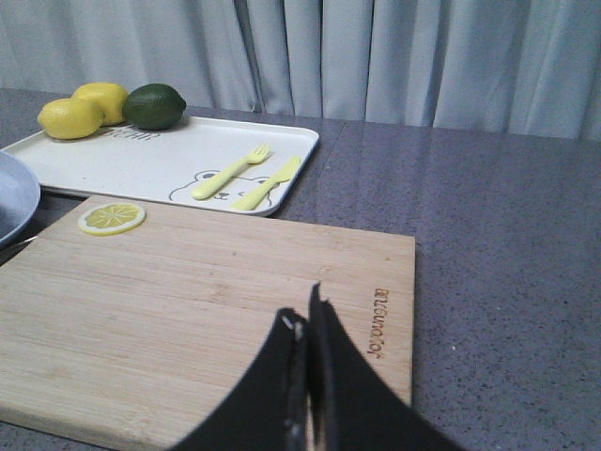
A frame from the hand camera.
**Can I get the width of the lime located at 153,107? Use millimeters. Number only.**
87

